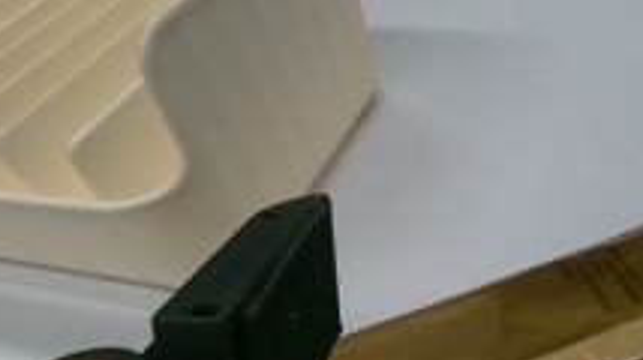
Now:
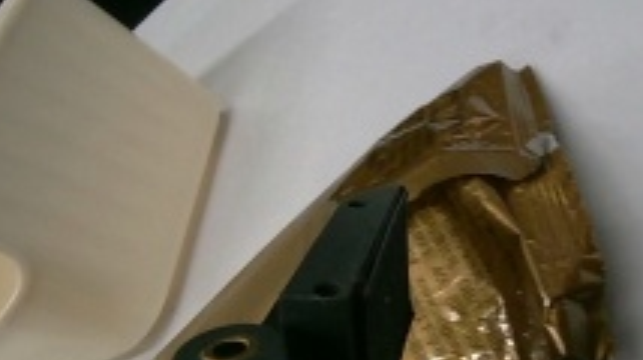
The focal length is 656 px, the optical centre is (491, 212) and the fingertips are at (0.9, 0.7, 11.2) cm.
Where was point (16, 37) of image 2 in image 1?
out of view
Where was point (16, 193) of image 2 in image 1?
[216, 88]
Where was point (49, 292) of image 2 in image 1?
[185, 200]
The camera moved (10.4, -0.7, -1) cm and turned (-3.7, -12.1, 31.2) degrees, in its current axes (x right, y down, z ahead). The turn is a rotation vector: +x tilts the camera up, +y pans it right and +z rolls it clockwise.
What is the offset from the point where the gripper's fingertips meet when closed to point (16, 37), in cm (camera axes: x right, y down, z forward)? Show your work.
In image 1: out of view, so can't triangulate
Depth by eye ≈ 22.7 cm
Right of the camera ≈ -16.6 cm
Down from the camera ≈ -6.1 cm
From the fingertips = (right, down, depth) − fingertips = (-16.6, -6.1, 22.7) − (0.9, 0.7, 11.2) = (-17.5, -6.8, 11.5) cm
Between the fingers? no
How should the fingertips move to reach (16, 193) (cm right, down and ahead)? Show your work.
In image 1: (216, 88)
Lens distortion: small
Without the rotation = (216, 88) rotated by (3.7, 12.1, -31.2) degrees = (327, 172)
Parallax in x = 327 − 16 = 311 px
Pixels from centre = 327 − 491 = -164 px
Depth = (focal length × move right − pixels from centre × move ahead) ÷ parallax = (656 × 10.4 − (-164) × (-1)) ÷ 311 = (6822.4 − 164) ÷ 311 = 6658.4 ÷ 311 = 21.4 cm
Right of the camera ≈ -15.7 cm
Down from the camera ≈ -0.6 cm
From the fingertips = (right, down, depth) − fingertips = (-15.7, -0.6, 21.4) − (0.9, 0.7, 11.2) = (-16.6, -1.3, 10.2) cm
Between the fingers? no
